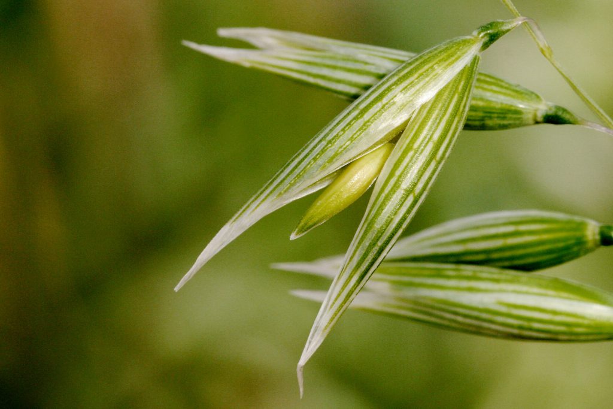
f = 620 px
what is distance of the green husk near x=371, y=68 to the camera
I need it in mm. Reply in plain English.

About 40 mm from the camera.

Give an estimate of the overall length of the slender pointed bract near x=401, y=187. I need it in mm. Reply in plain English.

Maybe 23 mm.

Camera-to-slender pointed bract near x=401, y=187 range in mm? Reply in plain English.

34 mm or so.

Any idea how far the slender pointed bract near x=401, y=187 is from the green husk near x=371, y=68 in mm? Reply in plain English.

The distance is about 10 mm.

